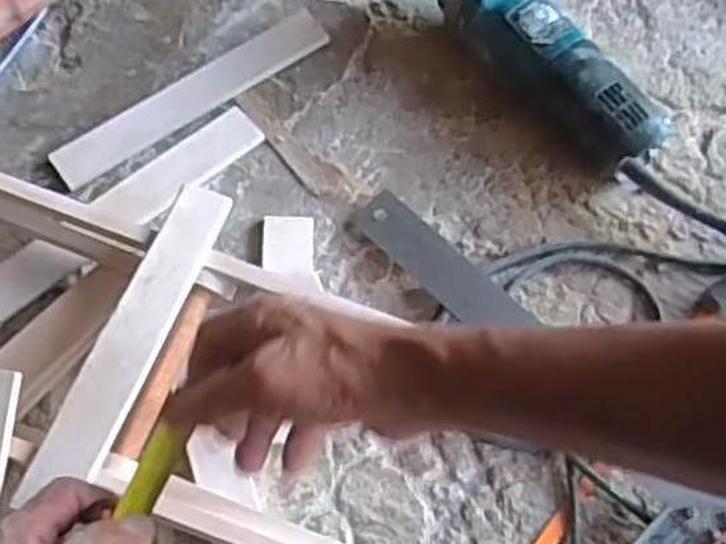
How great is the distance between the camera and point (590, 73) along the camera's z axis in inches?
25.51

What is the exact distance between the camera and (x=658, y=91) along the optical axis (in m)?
0.720

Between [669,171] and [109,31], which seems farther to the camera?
[109,31]

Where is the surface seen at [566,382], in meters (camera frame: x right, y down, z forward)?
(0.081, 0.044, 0.323)

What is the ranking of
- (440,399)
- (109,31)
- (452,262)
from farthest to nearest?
(109,31)
(452,262)
(440,399)

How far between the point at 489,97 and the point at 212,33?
0.242 metres

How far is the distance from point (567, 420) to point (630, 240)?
1.191 ft

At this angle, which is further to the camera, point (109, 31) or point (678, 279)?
point (109, 31)

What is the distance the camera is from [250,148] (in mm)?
687

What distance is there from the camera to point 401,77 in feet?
2.371

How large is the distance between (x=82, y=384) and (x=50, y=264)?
13.6 cm

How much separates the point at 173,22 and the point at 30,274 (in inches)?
10.33

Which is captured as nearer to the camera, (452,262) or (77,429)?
(77,429)

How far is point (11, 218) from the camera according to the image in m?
0.614

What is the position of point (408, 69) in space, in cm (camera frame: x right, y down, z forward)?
(3.9, -16.8, 72.7)

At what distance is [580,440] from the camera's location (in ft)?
1.065

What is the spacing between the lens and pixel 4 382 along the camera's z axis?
0.512 meters

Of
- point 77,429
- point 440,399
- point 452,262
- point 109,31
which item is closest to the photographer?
point 440,399

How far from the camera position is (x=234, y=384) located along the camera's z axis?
371 millimetres

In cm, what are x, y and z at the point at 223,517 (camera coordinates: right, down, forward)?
(-8.9, 15.8, 51.6)

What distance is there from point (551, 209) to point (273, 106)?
9.54 inches

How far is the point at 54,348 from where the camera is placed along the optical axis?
596 mm

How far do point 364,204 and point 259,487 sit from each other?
9.40 inches
